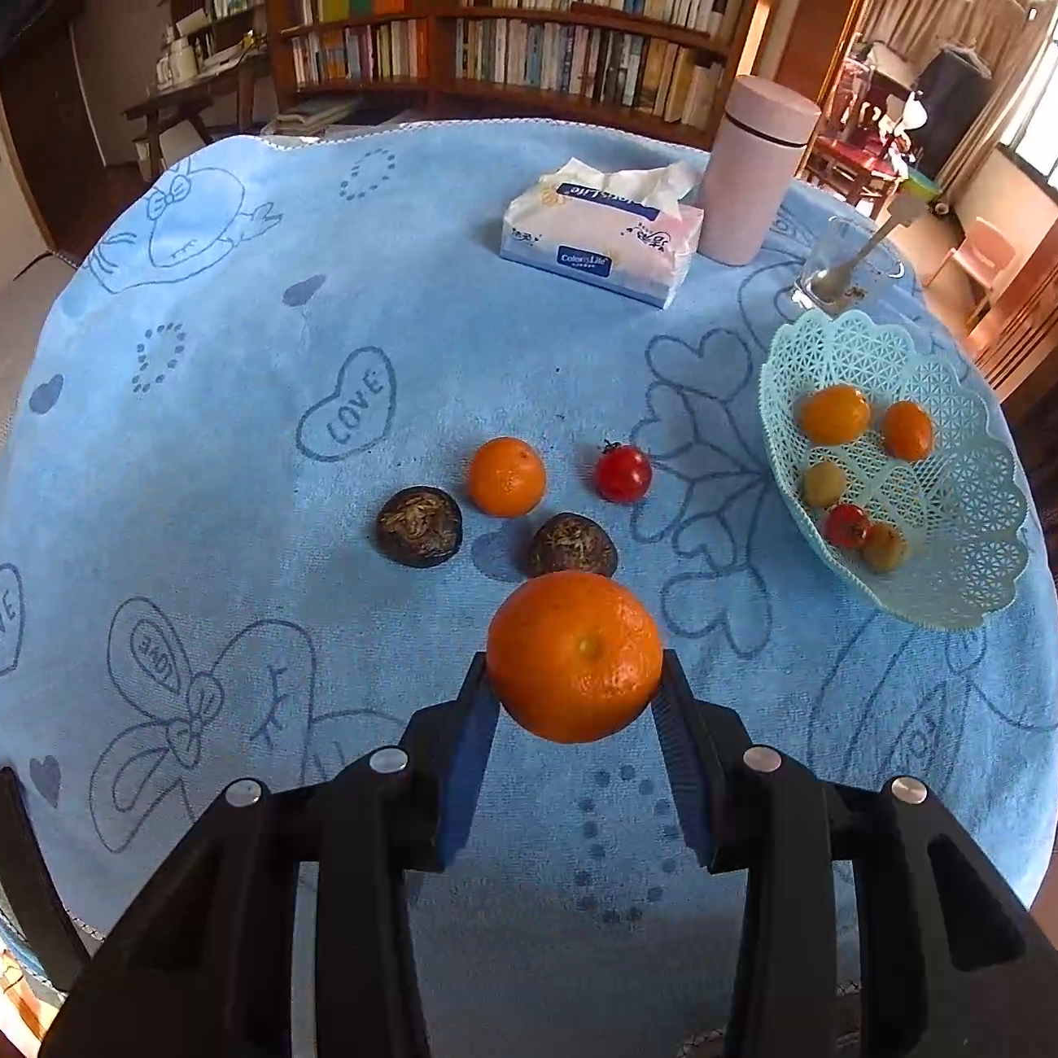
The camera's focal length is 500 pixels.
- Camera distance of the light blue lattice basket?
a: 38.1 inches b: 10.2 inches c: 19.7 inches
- b
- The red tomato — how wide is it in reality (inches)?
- 1.2 inches
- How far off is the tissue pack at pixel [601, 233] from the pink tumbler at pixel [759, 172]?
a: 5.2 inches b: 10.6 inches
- a
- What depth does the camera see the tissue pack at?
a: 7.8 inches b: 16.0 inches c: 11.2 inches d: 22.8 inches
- c
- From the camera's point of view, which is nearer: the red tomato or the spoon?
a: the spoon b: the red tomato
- b
